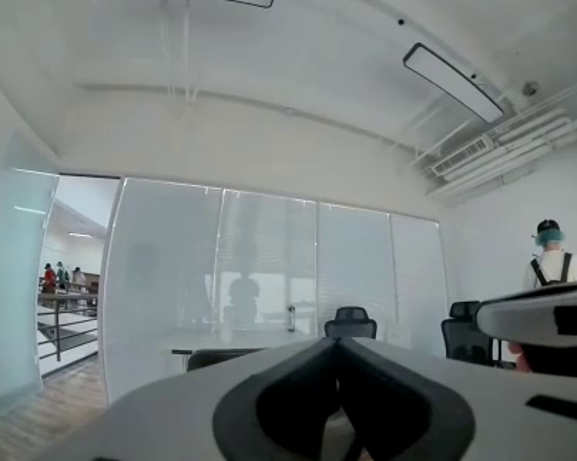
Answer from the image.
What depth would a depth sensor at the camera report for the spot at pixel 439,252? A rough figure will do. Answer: 3.0m
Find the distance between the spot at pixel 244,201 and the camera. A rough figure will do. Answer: 2.5m
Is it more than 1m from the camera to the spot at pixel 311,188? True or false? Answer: true
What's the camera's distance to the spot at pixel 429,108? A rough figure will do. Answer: 2.3m
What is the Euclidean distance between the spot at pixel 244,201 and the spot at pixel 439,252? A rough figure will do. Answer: 3.1m
